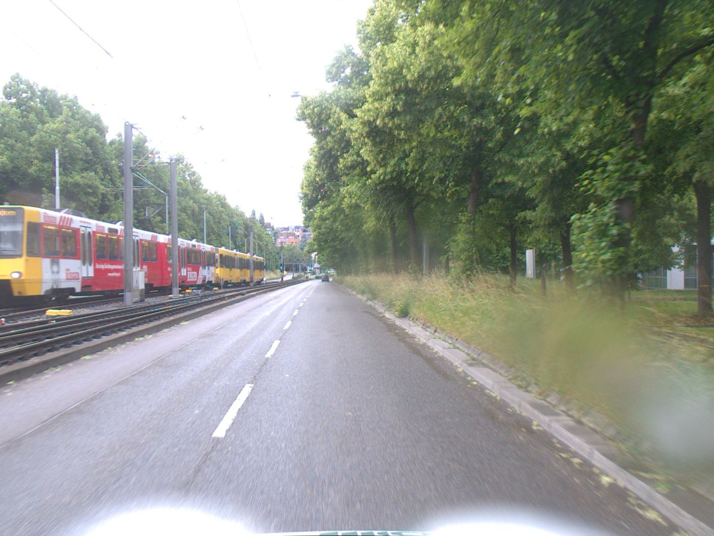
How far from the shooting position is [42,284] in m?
25.8

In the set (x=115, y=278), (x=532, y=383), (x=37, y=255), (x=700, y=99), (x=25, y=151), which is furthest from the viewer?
(x=25, y=151)

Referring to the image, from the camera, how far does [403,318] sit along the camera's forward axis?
20.8 m

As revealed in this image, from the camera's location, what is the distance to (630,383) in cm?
631

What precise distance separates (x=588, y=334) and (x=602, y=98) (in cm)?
310

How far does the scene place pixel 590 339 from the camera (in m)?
8.17

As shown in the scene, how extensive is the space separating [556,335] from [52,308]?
792 inches

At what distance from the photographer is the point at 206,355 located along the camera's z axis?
12635 mm

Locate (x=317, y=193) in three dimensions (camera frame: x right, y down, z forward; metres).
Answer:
(-2.12, -3.81, 38.37)

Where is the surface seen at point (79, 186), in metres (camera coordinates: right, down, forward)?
(-24.55, -6.88, 63.18)

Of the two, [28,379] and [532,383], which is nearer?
[532,383]

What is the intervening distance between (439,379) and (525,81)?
425cm

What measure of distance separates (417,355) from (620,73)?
563cm

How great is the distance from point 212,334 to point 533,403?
10.3 m

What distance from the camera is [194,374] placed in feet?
34.0

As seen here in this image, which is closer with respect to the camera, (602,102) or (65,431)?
(65,431)

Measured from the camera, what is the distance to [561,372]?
27.0 feet

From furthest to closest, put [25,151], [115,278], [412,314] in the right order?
[25,151] > [115,278] > [412,314]

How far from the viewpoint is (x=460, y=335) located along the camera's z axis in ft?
45.3

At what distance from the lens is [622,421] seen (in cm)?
610

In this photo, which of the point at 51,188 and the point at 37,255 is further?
the point at 51,188

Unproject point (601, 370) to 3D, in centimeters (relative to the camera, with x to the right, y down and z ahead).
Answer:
(248, 100, 739)

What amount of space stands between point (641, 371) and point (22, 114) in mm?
66124
